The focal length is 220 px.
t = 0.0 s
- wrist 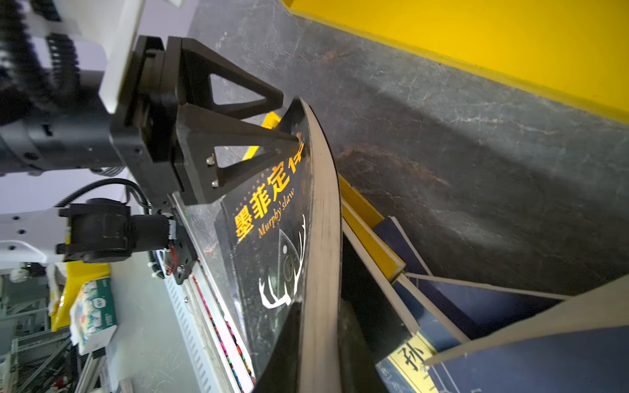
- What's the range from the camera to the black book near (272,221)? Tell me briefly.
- Looks like 17.2 centimetres.
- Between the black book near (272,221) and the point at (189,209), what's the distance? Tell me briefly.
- About 31.9 centimetres apart.
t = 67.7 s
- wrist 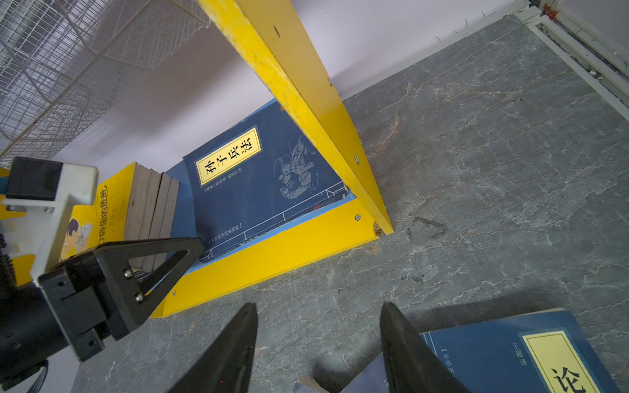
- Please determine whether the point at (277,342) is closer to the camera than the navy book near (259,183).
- No
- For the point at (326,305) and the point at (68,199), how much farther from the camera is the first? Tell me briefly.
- The point at (326,305) is farther by 14.4 centimetres.
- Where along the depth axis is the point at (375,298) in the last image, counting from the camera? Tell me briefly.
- 29.6 centimetres or so.
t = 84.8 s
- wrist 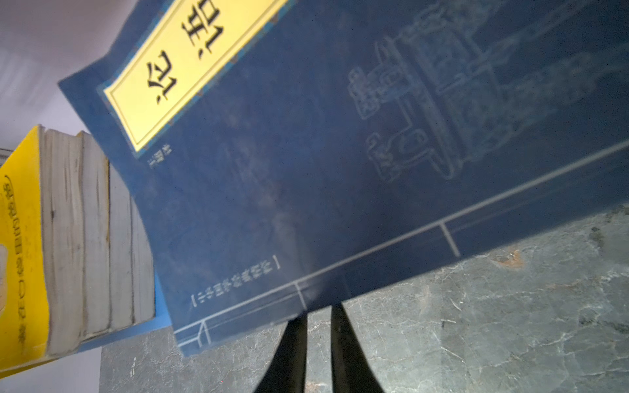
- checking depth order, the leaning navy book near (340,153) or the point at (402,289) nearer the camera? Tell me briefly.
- Closer: the leaning navy book near (340,153)
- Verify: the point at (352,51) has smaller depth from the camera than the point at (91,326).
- Yes
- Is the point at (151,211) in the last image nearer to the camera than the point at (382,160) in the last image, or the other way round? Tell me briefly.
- The point at (382,160) in the last image is closer to the camera.
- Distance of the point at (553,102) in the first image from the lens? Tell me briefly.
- Its depth is about 14.8 centimetres.
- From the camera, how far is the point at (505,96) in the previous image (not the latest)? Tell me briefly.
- It's about 31.9 centimetres away.
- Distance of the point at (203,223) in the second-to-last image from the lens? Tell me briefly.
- About 26.9 centimetres from the camera.
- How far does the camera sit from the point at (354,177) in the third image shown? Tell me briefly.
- It's 7.4 centimetres away.
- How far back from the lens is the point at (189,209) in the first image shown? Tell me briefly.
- Somewhere near 41.6 centimetres.
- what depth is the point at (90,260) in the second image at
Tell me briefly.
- It's 17.8 centimetres away.
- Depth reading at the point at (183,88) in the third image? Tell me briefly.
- It's 9.7 centimetres away.
